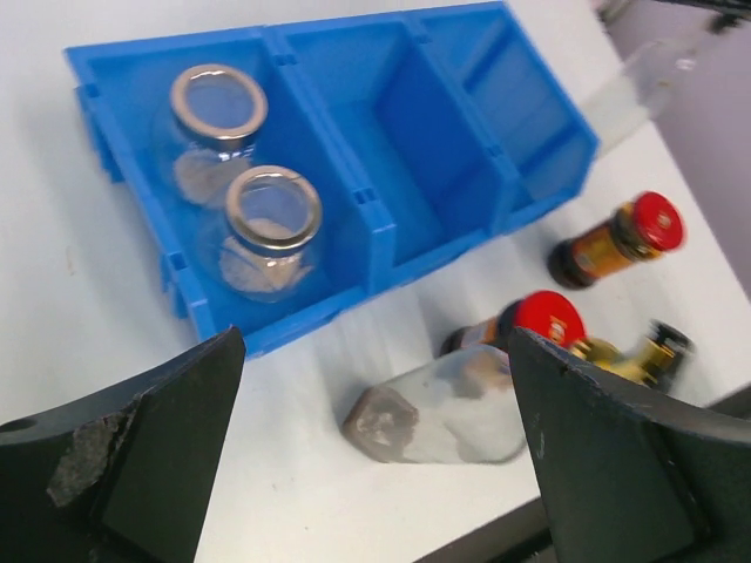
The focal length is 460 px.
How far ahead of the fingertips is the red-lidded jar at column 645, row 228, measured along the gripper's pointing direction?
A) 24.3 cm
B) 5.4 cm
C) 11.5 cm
A)
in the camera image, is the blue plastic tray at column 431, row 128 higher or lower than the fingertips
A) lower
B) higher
B)
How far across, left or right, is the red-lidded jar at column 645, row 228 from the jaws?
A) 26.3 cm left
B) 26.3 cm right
B)
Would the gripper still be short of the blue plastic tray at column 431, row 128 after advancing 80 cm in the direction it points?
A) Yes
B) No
B)
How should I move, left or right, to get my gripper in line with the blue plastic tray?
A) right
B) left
A)
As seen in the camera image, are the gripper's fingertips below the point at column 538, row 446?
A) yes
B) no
B)
